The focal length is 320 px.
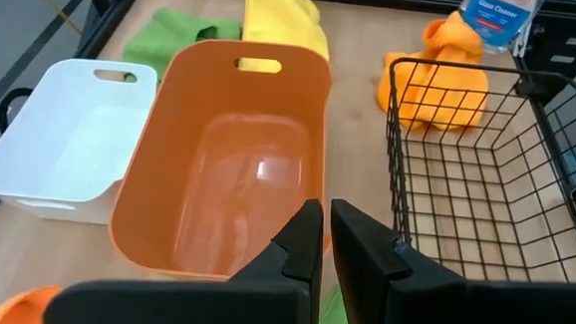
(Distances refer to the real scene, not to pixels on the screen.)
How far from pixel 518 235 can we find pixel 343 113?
28.5 centimetres

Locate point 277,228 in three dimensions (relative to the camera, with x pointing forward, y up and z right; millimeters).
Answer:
(389, -80, -12)

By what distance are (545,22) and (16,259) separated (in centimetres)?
95.2

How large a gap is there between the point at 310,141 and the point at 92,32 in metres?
0.42

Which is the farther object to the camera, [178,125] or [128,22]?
[128,22]

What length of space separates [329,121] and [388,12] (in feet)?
1.07

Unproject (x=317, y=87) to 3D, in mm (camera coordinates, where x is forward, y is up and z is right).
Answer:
(421, 97, 39)

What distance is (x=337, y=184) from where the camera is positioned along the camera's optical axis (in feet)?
1.40

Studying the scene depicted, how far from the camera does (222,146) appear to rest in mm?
452

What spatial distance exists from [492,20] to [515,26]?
3.7 cm

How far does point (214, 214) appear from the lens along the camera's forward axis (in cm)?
39.6

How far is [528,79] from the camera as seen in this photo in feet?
1.78

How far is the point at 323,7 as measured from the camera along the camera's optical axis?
0.65 m

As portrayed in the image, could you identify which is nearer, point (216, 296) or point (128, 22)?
point (216, 296)

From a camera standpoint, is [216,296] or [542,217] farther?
[542,217]

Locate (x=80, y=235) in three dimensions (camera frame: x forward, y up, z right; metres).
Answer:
(0.383, -0.087, -0.245)

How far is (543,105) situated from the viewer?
1.712ft

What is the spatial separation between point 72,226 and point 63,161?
93 mm

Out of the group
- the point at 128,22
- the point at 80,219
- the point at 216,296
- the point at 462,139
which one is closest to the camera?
the point at 216,296

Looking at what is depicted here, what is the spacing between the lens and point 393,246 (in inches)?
2.81

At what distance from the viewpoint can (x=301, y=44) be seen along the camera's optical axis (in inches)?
21.83

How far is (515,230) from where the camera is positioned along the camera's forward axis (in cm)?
40.0

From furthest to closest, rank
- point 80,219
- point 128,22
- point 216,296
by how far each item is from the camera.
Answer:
point 128,22
point 80,219
point 216,296
